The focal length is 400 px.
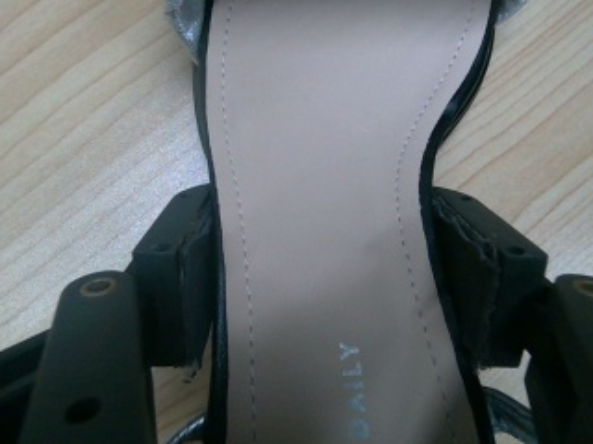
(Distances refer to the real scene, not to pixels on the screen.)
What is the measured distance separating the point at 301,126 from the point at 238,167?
0.76 inches

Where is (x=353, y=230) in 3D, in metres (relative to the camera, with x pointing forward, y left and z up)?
(0.088, -0.012, -0.002)

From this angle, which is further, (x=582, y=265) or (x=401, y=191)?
(x=582, y=265)

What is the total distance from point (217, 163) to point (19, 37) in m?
0.08

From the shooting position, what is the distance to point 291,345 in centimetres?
7.7

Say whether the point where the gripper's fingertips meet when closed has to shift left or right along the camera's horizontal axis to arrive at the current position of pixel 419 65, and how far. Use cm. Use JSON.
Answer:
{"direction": "right", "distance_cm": 2.9}

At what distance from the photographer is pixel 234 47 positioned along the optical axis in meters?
0.11

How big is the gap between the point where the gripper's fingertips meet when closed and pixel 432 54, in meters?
0.05

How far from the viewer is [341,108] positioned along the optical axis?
0.10 m

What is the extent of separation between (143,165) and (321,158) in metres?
0.06

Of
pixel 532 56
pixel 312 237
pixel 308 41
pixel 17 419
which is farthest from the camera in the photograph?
pixel 532 56

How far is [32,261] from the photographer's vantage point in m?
0.11

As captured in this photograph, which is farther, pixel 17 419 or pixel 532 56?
pixel 532 56

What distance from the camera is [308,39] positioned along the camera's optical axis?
0.11 m

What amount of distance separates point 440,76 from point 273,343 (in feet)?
0.27

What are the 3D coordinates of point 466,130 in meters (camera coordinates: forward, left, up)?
(0.125, -0.053, 0.029)

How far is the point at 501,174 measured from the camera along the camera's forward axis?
12.5 centimetres

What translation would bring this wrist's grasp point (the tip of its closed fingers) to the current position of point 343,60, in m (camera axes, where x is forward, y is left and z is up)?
(0.000, -0.008, 0.039)

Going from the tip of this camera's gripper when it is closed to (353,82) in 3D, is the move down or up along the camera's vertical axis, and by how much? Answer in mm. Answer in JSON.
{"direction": "up", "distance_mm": 32}

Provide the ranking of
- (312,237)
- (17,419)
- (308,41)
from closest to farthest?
1. (17,419)
2. (312,237)
3. (308,41)

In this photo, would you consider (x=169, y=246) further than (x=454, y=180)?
No

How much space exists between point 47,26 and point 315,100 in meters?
0.09

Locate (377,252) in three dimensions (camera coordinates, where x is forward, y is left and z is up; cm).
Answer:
(8.6, -1.7, -0.7)

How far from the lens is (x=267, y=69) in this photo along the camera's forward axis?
10.5 cm

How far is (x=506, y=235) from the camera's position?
0.257 feet

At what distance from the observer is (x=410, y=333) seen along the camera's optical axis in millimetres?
79

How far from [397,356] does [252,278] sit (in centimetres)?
3.2
